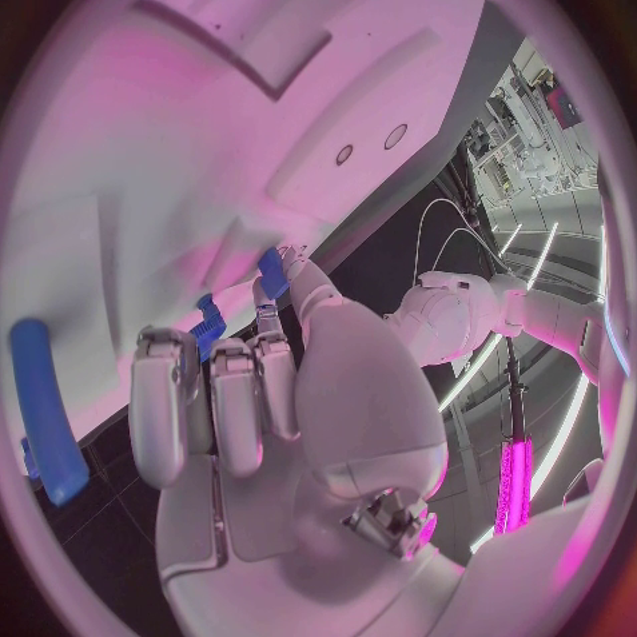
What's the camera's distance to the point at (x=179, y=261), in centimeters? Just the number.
7
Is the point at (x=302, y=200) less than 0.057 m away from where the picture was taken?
No.
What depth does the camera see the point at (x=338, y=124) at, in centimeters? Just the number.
7
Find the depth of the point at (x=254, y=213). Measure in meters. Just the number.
0.09
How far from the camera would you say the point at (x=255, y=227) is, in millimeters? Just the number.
99
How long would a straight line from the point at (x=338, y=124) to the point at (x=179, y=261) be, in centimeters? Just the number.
9
